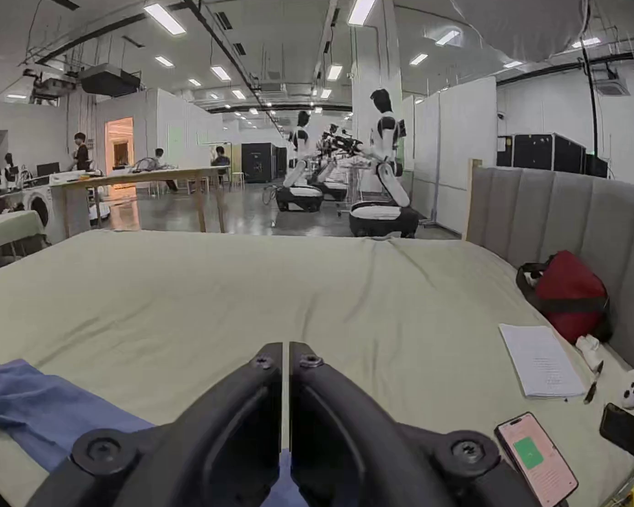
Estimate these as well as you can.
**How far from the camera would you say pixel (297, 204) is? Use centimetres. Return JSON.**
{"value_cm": 375.8}

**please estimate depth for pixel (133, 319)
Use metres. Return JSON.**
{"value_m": 0.445}

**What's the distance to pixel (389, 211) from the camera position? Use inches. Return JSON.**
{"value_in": 96.2}

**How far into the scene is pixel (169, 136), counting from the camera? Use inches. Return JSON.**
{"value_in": 234.7}

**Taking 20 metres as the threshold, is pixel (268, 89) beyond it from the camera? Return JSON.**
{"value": false}

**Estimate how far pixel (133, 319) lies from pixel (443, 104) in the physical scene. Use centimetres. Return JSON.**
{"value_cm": 358.3}

